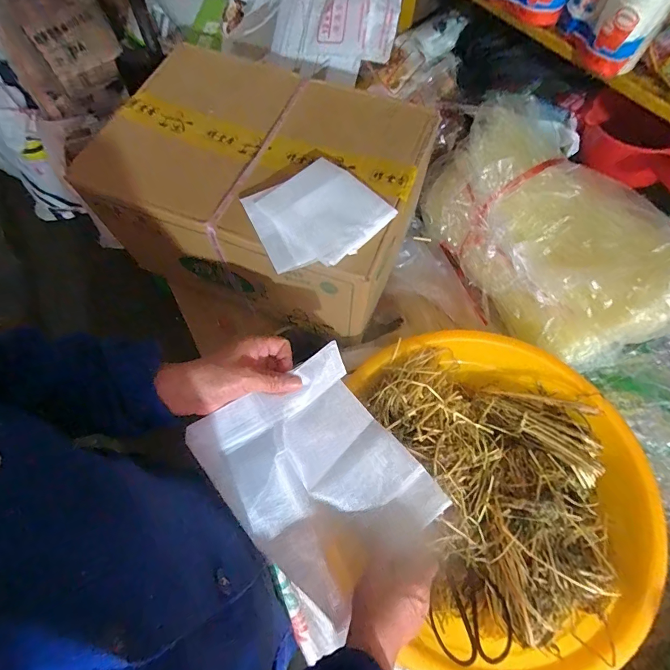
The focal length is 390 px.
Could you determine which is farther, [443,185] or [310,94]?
[443,185]

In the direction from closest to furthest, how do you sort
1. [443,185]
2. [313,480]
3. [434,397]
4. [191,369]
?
[191,369], [313,480], [434,397], [443,185]

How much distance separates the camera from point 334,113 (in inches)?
22.86

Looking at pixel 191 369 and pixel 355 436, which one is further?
pixel 355 436

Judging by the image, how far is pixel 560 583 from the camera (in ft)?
1.44

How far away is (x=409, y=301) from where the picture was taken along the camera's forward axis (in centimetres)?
74.7

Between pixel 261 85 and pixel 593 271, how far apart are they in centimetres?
60.7

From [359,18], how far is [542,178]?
0.45 m

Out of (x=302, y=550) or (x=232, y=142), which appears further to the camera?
(x=232, y=142)

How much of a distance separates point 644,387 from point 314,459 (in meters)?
0.58

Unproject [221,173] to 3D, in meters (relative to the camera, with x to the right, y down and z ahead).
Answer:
(-0.158, -0.225, 0.548)

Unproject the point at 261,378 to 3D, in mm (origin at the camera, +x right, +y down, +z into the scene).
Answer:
(-73, 44, 394)

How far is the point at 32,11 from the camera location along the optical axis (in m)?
1.11

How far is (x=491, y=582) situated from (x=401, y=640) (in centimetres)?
16.9

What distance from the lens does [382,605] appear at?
0.38 m

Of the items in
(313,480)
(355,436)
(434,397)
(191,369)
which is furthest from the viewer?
(434,397)

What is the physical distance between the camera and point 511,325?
0.65 meters

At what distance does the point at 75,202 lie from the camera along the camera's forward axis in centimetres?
150.4

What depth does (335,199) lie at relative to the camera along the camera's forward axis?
0.49 meters

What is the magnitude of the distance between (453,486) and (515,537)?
8.6cm

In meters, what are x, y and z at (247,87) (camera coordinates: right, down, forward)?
(-0.147, -0.419, 0.666)

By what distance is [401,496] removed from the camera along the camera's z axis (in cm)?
48.0

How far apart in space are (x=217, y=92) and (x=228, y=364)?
1.670 feet
